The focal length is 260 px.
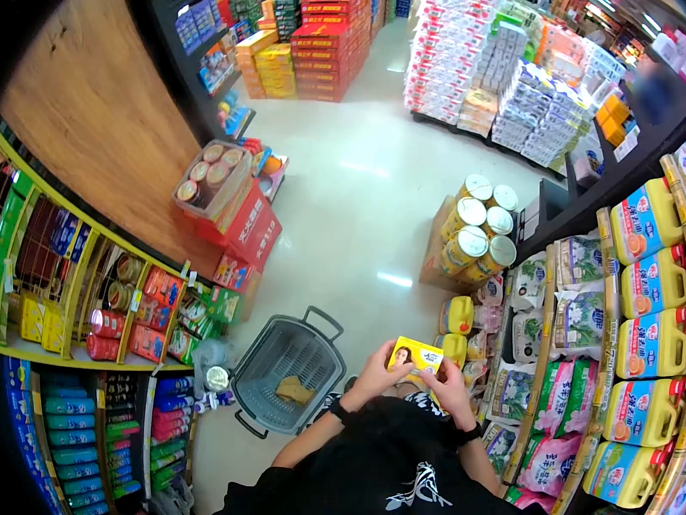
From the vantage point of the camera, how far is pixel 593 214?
1.801 ft

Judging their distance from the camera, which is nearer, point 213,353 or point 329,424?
point 329,424

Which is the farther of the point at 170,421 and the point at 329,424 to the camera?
the point at 170,421

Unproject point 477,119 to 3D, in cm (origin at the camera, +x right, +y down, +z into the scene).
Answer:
(96.4, -103.5, 156.9)

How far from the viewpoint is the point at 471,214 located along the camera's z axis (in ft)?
3.389

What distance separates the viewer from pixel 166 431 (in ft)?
3.012

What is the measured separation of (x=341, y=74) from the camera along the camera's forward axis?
1.768m

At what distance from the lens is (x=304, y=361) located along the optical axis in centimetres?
125.4

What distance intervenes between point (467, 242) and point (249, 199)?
985 mm

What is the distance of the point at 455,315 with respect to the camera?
3.926 feet

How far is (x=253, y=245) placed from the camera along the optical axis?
1.336 m

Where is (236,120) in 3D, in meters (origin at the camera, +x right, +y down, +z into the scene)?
(-0.512, -0.635, 1.048)

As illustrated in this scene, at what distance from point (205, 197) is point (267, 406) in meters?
0.937

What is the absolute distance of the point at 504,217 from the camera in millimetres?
1043

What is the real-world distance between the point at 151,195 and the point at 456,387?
1.147 meters

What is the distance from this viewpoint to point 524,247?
0.941 m

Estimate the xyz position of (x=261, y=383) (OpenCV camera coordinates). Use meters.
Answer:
(-0.414, 0.614, 1.152)

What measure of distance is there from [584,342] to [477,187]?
2.695ft

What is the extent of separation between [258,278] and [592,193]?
1665mm

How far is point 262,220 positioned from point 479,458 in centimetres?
135.0
